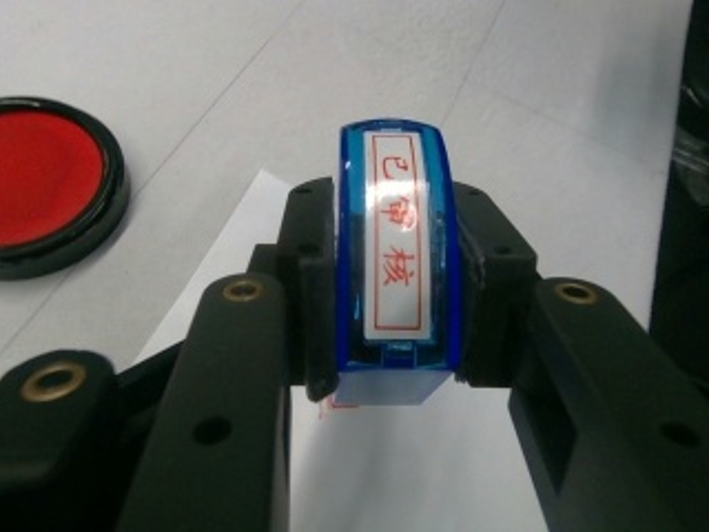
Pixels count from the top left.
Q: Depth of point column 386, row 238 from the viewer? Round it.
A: 0.09 meters
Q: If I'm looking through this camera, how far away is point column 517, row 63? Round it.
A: 0.25 meters
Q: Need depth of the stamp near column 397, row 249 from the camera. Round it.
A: 0.09 meters
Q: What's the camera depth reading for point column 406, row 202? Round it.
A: 0.10 meters
